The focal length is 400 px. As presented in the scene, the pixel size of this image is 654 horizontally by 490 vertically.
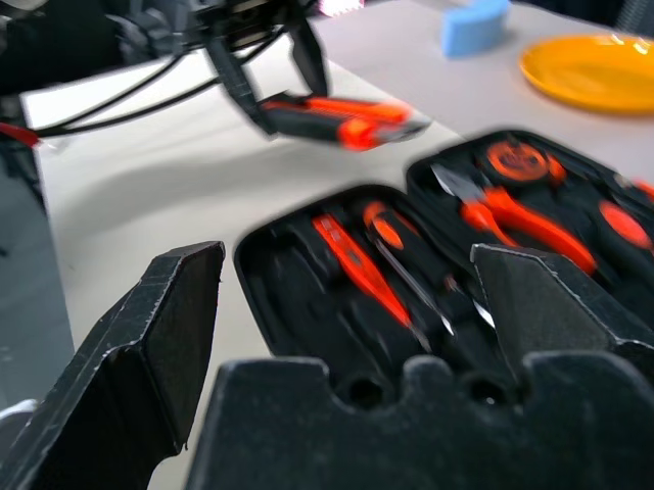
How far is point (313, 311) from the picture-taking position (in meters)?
0.261

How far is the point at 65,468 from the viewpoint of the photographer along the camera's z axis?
49mm

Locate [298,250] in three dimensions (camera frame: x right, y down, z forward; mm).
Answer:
(-17, 5, 297)

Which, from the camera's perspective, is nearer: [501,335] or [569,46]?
[501,335]

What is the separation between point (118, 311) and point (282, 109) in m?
0.219

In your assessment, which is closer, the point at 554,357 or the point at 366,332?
the point at 554,357

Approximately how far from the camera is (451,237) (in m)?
0.275

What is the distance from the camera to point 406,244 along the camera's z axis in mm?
278

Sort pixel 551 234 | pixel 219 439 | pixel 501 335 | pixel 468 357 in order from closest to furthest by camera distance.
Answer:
pixel 219 439, pixel 501 335, pixel 468 357, pixel 551 234

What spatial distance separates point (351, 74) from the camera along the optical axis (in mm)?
536

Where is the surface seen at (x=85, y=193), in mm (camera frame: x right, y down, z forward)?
(-228, -49, 389)

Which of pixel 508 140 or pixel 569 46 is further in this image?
pixel 569 46

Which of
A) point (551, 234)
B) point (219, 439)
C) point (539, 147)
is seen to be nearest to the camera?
point (219, 439)

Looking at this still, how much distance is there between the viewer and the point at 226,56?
9.90 inches

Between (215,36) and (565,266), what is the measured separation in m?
0.247

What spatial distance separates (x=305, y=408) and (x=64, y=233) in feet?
1.240

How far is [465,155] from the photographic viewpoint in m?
0.342

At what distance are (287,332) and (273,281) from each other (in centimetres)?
4.9

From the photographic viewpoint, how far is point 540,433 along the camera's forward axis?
0.137 feet

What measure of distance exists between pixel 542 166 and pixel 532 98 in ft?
0.592

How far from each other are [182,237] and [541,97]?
414 mm

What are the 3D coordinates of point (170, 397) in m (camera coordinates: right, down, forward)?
(-0.024, 0.025, 0.065)

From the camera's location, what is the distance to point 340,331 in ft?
0.818
